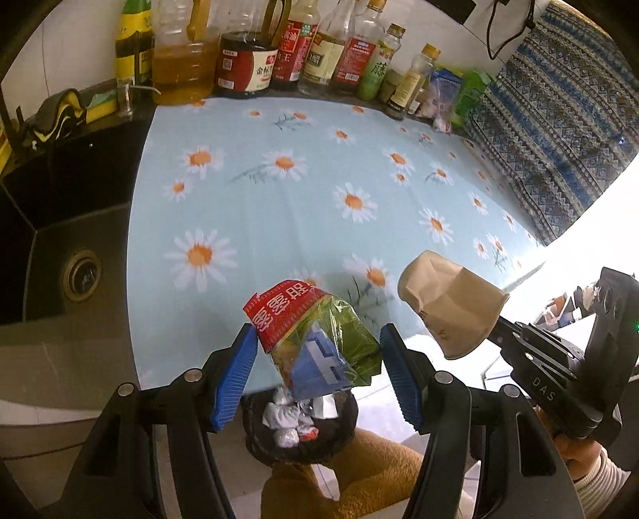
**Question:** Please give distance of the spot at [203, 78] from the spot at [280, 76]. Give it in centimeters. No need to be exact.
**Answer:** 14 cm

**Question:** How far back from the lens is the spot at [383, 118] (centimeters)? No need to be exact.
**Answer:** 44 cm

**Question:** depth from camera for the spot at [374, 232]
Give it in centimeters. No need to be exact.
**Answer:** 28 cm

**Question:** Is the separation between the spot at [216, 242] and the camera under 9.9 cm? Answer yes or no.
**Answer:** no

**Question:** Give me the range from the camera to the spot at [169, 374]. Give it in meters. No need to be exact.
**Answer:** 0.15 m

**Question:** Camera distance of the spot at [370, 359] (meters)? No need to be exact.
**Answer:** 0.11 m

